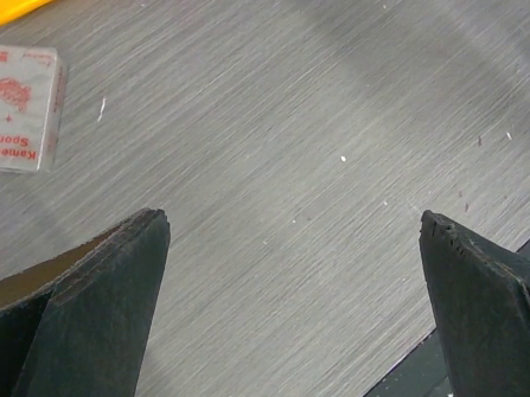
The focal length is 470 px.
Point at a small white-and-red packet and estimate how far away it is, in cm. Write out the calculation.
Location: (19, 82)
Edges: (5, 169), (24, 48)
Apparent size = sqrt((24 - 5)^2 + (169 - 48)^2) = 122 px
Actual size ≈ 11.1 cm
Depth = focal length * actual size / apparent size = 470 * 11.1 / 122 = 42.8 cm
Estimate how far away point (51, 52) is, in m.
0.419
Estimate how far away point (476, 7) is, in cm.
51.8
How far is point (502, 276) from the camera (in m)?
0.090
